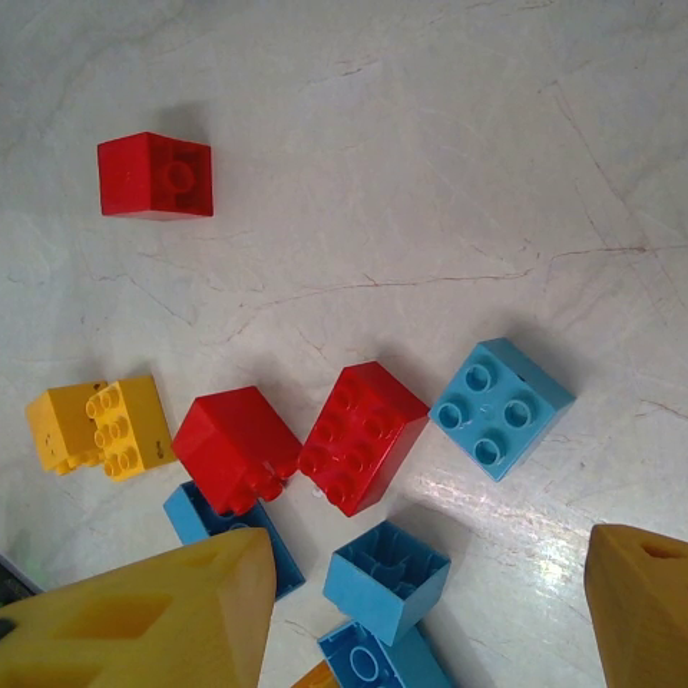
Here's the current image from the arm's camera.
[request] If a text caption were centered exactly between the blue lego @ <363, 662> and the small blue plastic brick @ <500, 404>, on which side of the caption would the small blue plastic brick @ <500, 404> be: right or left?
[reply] Right
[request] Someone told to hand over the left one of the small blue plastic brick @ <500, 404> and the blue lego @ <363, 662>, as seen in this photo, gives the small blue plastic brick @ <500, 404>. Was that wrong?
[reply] Yes
